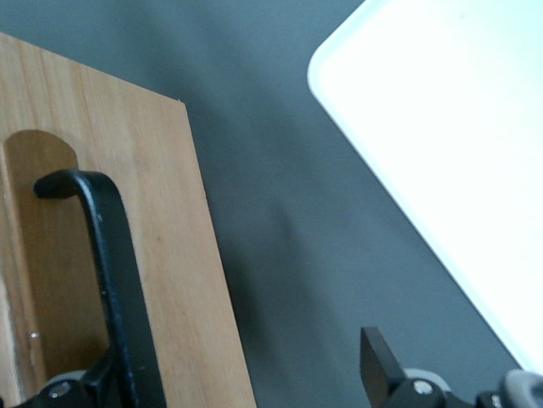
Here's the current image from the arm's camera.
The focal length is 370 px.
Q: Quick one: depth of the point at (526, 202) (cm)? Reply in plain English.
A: The point at (526, 202) sits about 29.3 cm away.
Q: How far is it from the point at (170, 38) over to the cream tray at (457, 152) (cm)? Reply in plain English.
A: My estimate is 36.0 cm.
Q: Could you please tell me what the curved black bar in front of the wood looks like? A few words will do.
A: A gripper finger or handle
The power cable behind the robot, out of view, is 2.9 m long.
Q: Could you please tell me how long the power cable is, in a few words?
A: 2.9 m
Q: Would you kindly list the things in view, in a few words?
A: Wooden object, black curved bar, white rounded-corner object, grey surface, black gripper parts
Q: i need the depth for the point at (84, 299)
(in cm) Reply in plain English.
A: I'd estimate 14.9 cm.
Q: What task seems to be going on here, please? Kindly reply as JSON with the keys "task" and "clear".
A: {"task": "unknown", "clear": false}
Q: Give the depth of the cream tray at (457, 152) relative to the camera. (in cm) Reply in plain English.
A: Its depth is about 31.6 cm.
